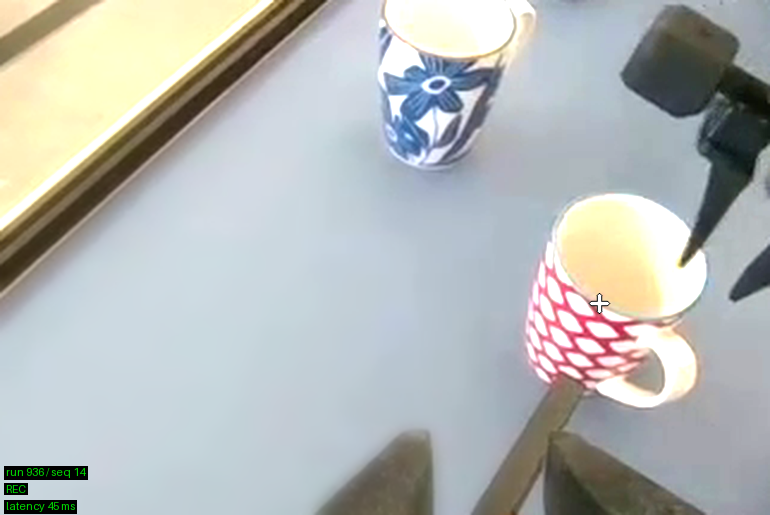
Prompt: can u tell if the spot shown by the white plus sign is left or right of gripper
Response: right

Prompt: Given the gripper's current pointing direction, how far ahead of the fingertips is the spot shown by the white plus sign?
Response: ~27.3 cm

